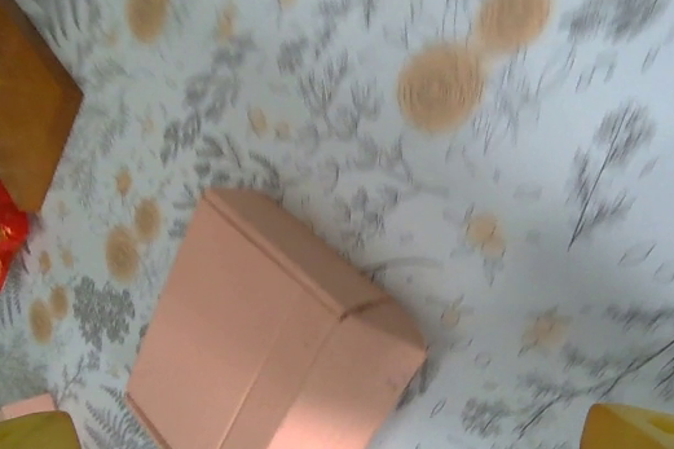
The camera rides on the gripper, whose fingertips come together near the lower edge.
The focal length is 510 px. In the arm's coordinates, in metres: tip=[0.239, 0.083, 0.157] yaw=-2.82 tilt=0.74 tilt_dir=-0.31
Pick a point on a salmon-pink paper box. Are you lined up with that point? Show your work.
Salmon-pink paper box: pixel (276, 359)
Where the gripper would land if it went straight down: (532, 318)
Error right in the image ≈ -0.103 m
Error up in the image ≈ -0.022 m
Image right, in the arm's axes = (cos(yaw), sin(yaw)) = (cos(-2.82), sin(-2.82)) = (-0.949, -0.316)
Image up, in the arm's axes = (-sin(yaw), cos(yaw)) = (0.316, -0.949)
Move = error right × image right + error up × image up = -0.103 × (-0.949, -0.316) + (-0.022) × (0.316, -0.949) = (0.091, 0.053) m
New position = tip + move = (0.239, 0.083) + (0.091, 0.053) = (0.330, 0.136) m
Distance to move = √(0.091² + 0.053²) = 0.105 m
Lined up (within 0.02 m)? 0.105 ≥ 0.02, so no
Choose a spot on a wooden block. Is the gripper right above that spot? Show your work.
Wooden block: pixel (20, 118)
Where the gripper would land if it went straight down: (532, 318)
Error right in the image ≈ -0.390 m
Error up in the image ≈ 0.132 m
Image right, in the arm's axes = (cos(yaw), sin(yaw)) = (cos(-2.82), sin(-2.82)) = (-0.949, -0.316)
Image up, in the arm's axes = (-sin(yaw), cos(yaw)) = (0.316, -0.949)
Move = error right × image right + error up × image up = -0.390 × (-0.949, -0.316) + 0.132 × (0.316, -0.949) = (0.412, -0.002) m
New position = tip + move = (0.239, 0.083) + (0.412, -0.002) = (0.651, 0.081) m
Distance to move = √(0.412² + (-0.002)²) = 0.412 m
Lined up (within 0.02 m)? 0.412 ≥ 0.02, so no
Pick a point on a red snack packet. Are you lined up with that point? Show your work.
Red snack packet: pixel (0, 229)
Where the gripper would land if it went straight down: (532, 318)
Error right in the image ≈ -0.417 m
Error up in the image ≈ 0.041 m
Image right, in the arm's axes = (cos(yaw), sin(yaw)) = (cos(-2.82), sin(-2.82)) = (-0.949, -0.316)
Image up, in the arm's axes = (-sin(yaw), cos(yaw)) = (0.316, -0.949)
Move = error right × image right + error up × image up = -0.417 × (-0.949, -0.316) + 0.041 × (0.316, -0.949) = (0.409, 0.093) m
New position = tip + move = (0.239, 0.083) + (0.409, 0.093) = (0.648, 0.176) m
Distance to move = √(0.409² + 0.093²) = 0.419 m
Lined up (within 0.02 m)? 0.419 ≥ 0.02, so no
